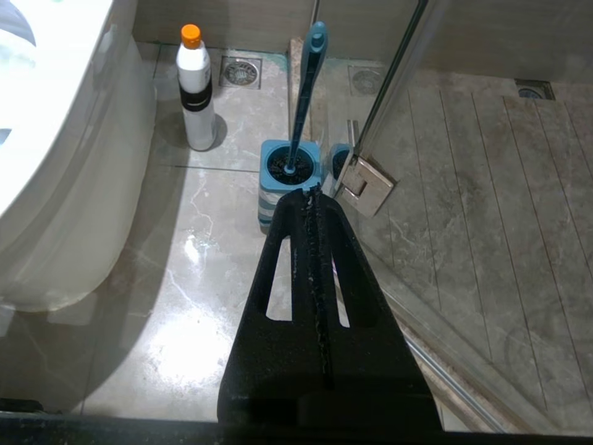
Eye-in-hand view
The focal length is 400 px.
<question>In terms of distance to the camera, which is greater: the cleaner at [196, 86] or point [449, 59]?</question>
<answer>It's the cleaner at [196, 86].</answer>
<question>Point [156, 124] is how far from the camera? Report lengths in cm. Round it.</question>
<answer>I'd say 84 centimetres.</answer>
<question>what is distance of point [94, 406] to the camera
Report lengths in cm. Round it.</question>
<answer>Around 61 centimetres.</answer>
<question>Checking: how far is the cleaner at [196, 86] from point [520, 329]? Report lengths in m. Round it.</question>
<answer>Best guess: 0.72 metres.</answer>
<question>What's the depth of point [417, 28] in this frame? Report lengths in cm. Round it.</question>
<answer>Point [417, 28] sits about 31 centimetres away.</answer>
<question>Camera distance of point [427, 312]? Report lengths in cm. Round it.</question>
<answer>It's 72 centimetres away.</answer>
